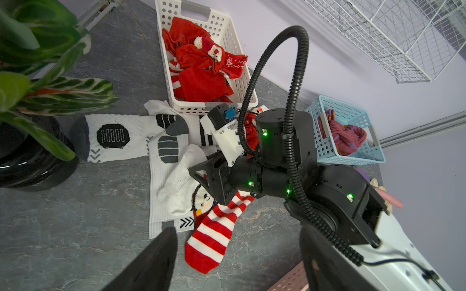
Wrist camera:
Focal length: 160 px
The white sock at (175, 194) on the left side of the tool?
yep

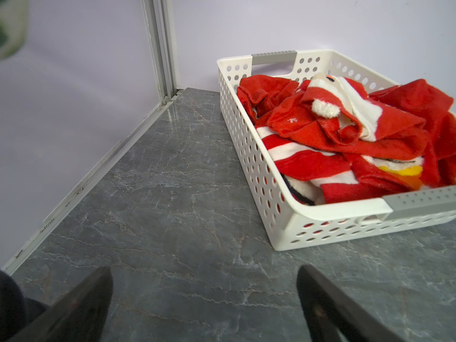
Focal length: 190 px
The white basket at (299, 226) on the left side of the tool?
nope

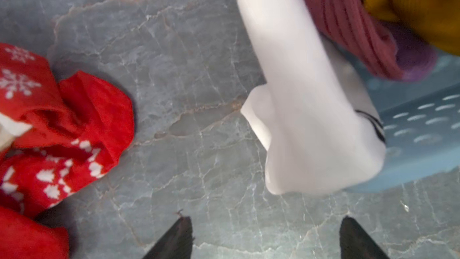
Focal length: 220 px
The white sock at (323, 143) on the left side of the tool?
nope

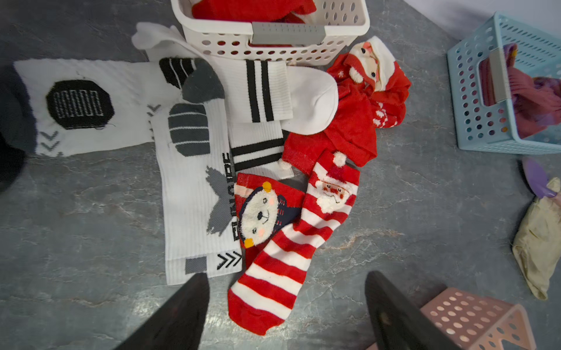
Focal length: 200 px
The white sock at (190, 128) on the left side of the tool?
yep

